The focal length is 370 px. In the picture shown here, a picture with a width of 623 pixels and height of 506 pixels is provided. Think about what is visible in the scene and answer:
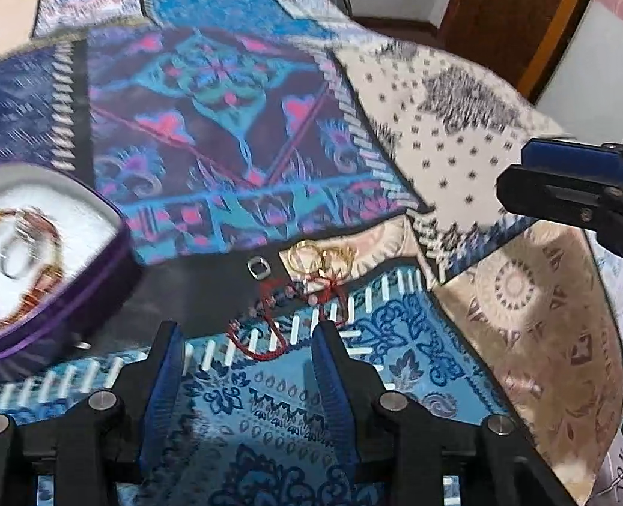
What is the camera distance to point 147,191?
18.0 cm

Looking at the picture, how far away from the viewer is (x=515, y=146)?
0.234 m

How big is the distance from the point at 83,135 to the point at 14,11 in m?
0.438

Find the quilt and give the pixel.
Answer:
(459,140)

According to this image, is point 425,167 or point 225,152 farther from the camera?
point 425,167

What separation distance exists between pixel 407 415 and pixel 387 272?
121 mm

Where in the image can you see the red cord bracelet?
(279, 326)

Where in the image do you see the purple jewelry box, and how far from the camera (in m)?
(32, 266), 0.119 m

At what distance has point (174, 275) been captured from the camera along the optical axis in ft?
0.528

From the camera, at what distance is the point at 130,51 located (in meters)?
0.218

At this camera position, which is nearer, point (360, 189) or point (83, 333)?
point (83, 333)

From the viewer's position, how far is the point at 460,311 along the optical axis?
196mm

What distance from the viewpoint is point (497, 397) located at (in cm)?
16.1

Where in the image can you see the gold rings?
[318, 257]

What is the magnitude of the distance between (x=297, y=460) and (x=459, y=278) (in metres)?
0.135

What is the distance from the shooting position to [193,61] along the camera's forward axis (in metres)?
0.229

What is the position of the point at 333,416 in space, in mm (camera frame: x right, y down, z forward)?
(7, 43, 92)

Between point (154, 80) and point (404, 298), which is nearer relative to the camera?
point (404, 298)

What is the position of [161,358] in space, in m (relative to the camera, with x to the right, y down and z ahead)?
(-0.041, 0.030, 0.093)

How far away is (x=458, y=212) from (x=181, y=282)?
0.175 meters

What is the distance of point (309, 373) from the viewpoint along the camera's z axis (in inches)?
6.04
